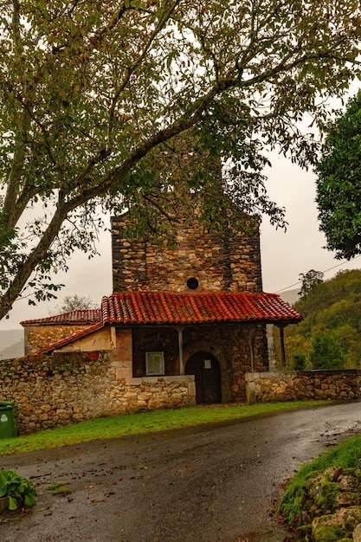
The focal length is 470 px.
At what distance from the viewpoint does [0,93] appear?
7648 millimetres

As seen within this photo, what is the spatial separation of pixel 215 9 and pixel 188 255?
12453 mm

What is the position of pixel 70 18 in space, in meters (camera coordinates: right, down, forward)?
(-1.69, -3.87, 7.23)

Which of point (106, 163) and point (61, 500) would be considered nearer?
point (61, 500)

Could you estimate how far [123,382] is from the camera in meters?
15.2

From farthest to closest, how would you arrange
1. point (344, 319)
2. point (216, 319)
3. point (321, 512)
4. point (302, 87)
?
point (344, 319) → point (216, 319) → point (302, 87) → point (321, 512)

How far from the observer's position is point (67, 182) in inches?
303

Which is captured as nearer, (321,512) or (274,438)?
(321,512)

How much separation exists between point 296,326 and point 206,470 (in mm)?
33952

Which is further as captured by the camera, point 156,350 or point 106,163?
point 156,350

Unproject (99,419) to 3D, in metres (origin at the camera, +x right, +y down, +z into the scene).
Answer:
(-2.52, 4.60, 14.60)

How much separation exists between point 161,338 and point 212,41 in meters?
11.9

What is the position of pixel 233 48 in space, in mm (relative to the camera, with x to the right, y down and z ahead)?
(881, -3719, 7863)

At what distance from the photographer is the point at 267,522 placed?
5156mm

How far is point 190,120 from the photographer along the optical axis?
7426mm

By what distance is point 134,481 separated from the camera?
7320mm

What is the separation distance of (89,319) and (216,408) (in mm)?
11686

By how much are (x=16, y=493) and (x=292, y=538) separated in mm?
3861

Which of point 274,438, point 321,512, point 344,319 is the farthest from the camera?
point 344,319

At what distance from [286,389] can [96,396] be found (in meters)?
6.32

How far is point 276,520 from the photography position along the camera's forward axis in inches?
203

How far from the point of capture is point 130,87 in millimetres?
8750

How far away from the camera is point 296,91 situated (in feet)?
26.7
